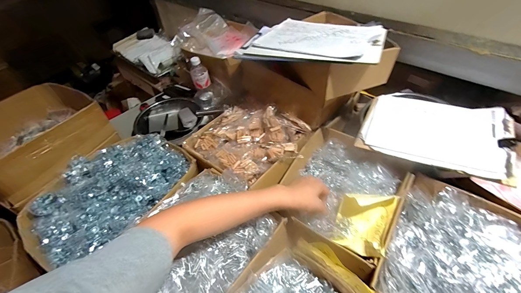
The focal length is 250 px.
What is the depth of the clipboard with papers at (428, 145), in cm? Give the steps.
Edge pixels: (362, 118), (516, 154)
Physical size ~ 40.8 cm
Size in the image = sqrt((516 - 362)**2 + (154 - 118)**2) = 158 px
Distance from the camera = focal length * physical size / size in the image = 250 * 40.8 / 158 = 64.6 cm
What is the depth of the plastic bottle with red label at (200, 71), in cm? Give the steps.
Edge pixels: (193, 56), (204, 88)
Physical size ~ 12.5 cm
Size in the image = sqrt((204 - 193)**2 + (88 - 56)**2) = 34 px
Distance from the camera = focal length * physical size / size in the image = 250 * 12.5 / 34 = 91.9 cm
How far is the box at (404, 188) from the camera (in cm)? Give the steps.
Edge pixels: (288, 167), (393, 231)
Physical size ~ 30.8 cm
Size in the image = sqrt((393 - 288)**2 + (231 - 167)**2) = 123 px
Distance from the camera = focal length * physical size / size in the image = 250 * 30.8 / 123 = 62.6 cm
